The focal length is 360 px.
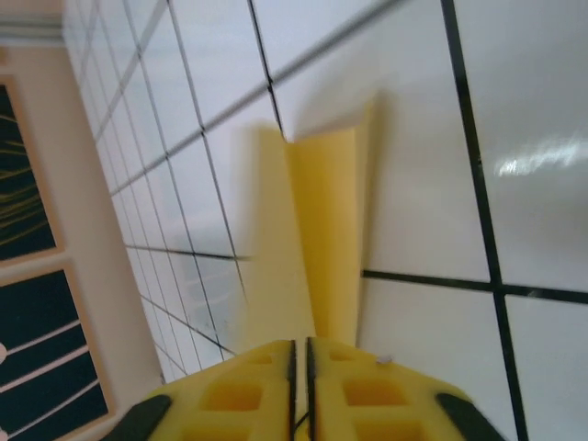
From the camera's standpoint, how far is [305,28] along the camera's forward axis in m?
0.157

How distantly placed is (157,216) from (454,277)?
38.5 cm

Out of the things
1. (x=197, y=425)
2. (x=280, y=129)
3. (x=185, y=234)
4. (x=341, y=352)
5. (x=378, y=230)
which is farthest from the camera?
(x=185, y=234)

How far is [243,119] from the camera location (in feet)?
0.721

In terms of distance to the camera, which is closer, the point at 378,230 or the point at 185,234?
the point at 378,230

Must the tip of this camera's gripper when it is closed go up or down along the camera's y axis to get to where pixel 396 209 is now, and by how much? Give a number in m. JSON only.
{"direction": "up", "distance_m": 0.040}

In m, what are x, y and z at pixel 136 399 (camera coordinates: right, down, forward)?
(-0.326, 0.362, 0.746)

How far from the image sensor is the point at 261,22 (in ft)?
0.593

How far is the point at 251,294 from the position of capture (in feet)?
0.916

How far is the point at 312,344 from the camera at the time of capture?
83mm

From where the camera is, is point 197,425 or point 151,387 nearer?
point 197,425

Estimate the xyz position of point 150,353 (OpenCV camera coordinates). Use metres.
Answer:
(-0.301, 0.270, 0.756)

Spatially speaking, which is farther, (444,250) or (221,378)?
(444,250)

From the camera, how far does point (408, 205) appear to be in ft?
0.454

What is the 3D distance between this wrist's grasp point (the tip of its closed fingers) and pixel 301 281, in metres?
0.126

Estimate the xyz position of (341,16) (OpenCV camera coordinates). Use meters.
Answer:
(0.019, -0.081, 0.140)

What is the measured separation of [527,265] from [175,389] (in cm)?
10.3

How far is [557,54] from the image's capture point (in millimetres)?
90

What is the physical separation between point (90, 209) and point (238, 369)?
2.424 ft

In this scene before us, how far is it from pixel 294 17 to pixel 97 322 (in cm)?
72.5

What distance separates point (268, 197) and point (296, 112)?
0.205ft

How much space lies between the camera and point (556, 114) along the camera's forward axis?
0.093 metres

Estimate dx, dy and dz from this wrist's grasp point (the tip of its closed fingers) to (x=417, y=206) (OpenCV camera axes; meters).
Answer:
(0.044, -0.041, 0.042)

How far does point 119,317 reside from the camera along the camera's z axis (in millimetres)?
726

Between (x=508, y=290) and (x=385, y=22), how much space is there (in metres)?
0.099

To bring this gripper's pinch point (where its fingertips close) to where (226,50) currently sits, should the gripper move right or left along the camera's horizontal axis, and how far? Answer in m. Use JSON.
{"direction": "left", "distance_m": 0.042}

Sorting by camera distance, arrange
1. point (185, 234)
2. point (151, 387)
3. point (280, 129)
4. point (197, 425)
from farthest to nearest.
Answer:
point (151, 387) → point (185, 234) → point (280, 129) → point (197, 425)
